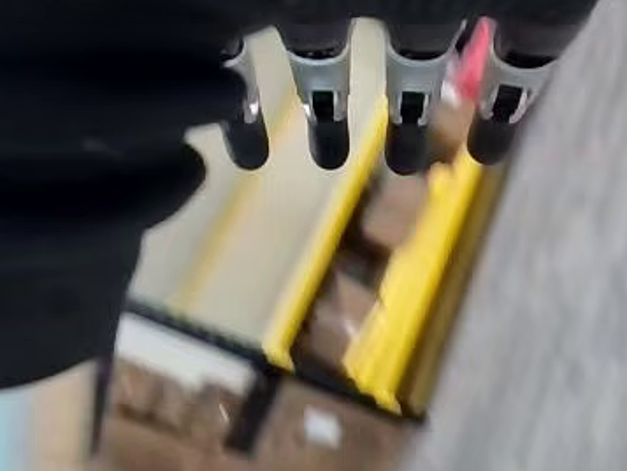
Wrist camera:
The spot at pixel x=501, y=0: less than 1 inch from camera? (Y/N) N
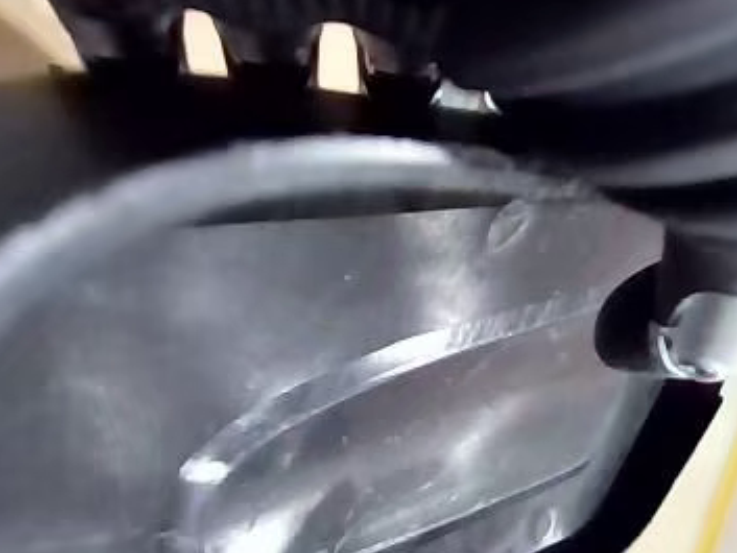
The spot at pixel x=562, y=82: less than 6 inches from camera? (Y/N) Y
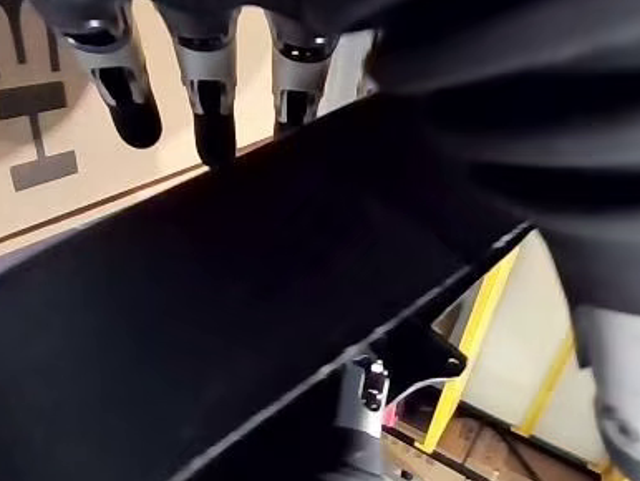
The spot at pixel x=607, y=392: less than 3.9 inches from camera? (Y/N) N
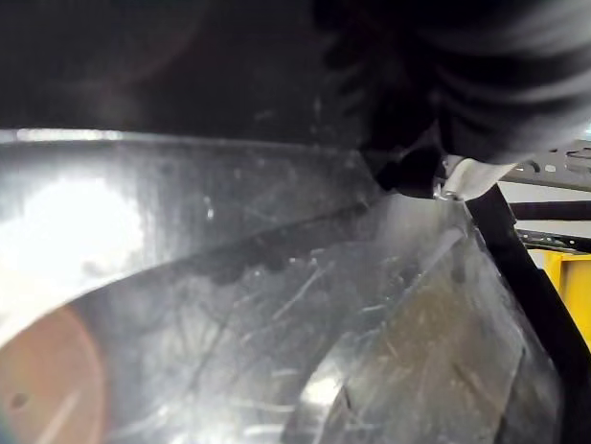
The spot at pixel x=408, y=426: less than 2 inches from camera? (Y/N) N
